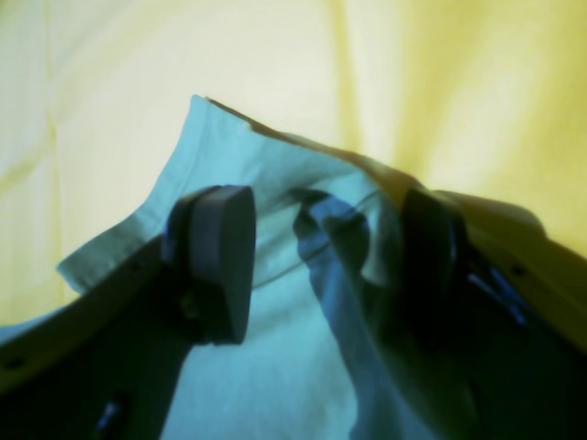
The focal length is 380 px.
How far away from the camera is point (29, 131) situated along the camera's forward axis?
32.4 centimetres

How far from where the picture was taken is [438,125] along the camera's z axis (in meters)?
0.119

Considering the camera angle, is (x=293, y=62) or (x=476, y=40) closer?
(x=476, y=40)

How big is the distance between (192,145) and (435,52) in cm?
11.5

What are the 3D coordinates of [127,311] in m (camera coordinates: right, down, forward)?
(-0.030, 0.017, 0.071)

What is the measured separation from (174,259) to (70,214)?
0.736 feet

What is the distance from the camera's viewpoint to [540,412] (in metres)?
0.061

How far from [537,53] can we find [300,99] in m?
0.084

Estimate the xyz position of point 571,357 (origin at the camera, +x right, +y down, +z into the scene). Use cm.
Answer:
(4.3, 2.1, 5.4)

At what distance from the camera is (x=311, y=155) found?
137 mm

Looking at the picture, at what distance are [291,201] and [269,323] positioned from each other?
1.79 inches

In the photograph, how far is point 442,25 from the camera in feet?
0.395

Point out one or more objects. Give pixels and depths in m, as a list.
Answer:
- T-shirt [268,394]: 0.147 m

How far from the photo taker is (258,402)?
15.2 centimetres

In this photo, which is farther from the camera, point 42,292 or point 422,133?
point 42,292

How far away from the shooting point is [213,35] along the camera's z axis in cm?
18.9

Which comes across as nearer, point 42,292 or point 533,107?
point 533,107

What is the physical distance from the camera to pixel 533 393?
0.063 m
